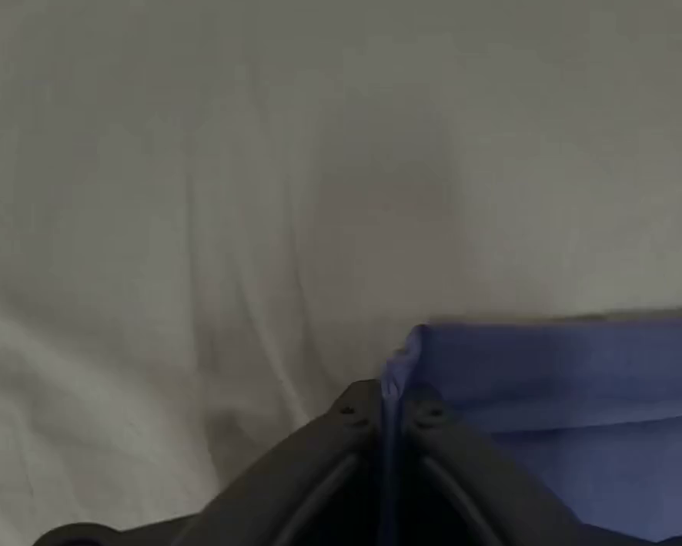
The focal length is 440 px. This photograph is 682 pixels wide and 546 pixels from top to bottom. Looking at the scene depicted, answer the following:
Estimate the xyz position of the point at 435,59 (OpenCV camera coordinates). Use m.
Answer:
(0.039, -0.091, 0.168)

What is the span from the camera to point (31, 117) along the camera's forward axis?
198mm

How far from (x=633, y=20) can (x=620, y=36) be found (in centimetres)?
1.9

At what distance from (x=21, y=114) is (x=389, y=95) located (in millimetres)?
211

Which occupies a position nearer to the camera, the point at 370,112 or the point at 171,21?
the point at 370,112

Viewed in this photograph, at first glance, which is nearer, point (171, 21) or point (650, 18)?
point (650, 18)

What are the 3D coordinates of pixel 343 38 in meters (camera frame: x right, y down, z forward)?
(-0.001, -0.104, 0.177)

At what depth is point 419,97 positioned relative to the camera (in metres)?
0.164

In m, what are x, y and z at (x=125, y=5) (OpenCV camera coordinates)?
(-0.144, -0.162, 0.223)

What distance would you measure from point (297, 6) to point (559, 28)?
0.426 ft

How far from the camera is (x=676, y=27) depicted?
6.01 inches

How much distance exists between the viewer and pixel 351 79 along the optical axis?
0.170 m

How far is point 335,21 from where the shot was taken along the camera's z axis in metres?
0.182

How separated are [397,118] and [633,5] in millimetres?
148

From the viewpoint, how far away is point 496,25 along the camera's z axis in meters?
0.168

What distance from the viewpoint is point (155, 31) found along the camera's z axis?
0.665 ft

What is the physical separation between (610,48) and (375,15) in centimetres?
11.4

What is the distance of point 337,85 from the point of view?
0.171 metres

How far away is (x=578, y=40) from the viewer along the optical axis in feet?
0.523

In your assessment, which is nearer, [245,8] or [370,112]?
[370,112]

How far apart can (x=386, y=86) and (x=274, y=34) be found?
65mm
